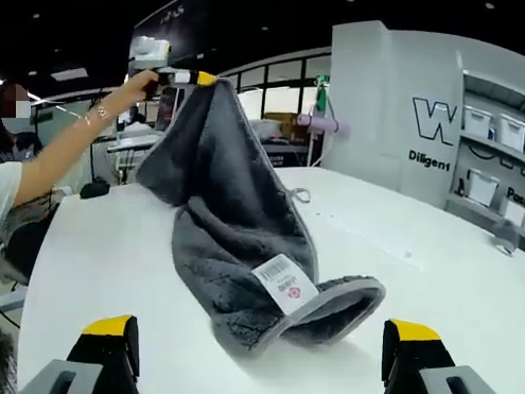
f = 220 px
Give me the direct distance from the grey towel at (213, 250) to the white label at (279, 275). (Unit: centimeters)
That's roughly 16.2 cm.
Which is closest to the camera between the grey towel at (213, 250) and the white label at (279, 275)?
The white label is closer to the camera.
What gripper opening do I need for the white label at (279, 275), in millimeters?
About 37 mm across.
